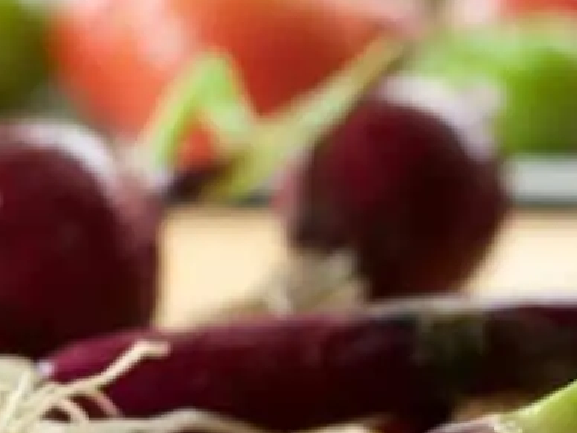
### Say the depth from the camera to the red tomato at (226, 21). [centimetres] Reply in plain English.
Measured from the camera, the red tomato at (226, 21) is 92.9 centimetres away.

